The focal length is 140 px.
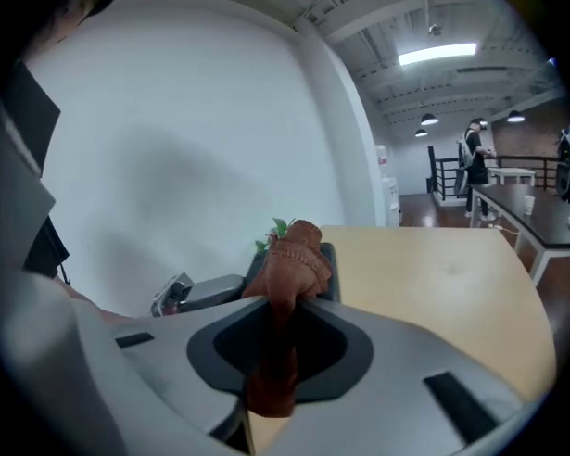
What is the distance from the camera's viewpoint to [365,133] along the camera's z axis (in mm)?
1078

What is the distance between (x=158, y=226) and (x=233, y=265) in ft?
1.048

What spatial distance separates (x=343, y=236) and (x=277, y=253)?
2.287ft

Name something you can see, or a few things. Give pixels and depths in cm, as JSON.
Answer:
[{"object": "cloth", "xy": [291, 258], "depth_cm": 9.8}]

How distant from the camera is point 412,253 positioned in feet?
1.344

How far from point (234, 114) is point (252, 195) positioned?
407 mm

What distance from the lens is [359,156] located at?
1.051 meters

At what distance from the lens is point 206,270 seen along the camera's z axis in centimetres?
48.9

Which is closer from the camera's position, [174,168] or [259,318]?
[259,318]

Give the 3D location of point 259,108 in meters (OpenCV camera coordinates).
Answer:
(-0.138, -0.650, 0.618)

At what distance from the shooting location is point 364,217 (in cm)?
124.1

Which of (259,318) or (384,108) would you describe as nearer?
(259,318)

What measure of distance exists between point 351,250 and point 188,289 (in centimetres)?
59.1

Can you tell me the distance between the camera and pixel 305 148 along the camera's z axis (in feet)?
2.851

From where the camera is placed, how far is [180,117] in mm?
380

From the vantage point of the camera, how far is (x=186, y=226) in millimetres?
444

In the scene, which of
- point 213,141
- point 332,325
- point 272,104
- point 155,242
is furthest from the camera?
point 272,104

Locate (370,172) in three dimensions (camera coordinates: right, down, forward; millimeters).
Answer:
(750, -483, 1069)
